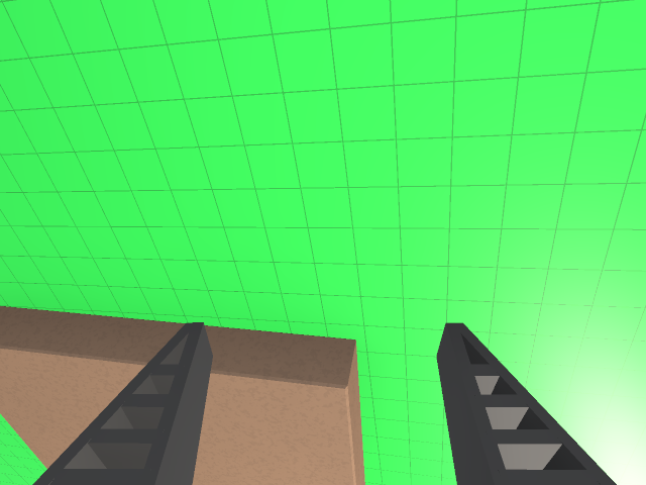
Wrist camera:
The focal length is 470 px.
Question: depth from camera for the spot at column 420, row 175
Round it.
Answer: around 12 cm

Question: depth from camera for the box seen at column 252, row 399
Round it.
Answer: around 16 cm

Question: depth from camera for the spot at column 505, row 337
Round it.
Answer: around 15 cm

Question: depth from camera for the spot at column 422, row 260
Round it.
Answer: around 14 cm

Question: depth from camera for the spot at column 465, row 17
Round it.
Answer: around 10 cm

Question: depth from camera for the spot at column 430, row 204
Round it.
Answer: around 13 cm

